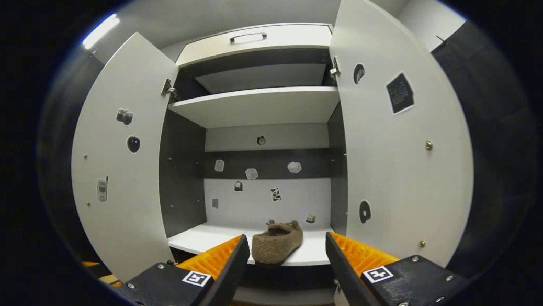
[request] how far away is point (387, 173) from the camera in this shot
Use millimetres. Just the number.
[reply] 161
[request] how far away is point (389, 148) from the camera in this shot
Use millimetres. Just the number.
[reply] 157
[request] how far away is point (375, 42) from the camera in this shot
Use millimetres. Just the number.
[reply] 136
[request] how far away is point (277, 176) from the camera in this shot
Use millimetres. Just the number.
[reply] 636
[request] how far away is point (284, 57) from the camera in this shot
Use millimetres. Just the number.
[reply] 427
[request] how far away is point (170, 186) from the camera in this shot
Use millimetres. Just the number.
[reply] 433
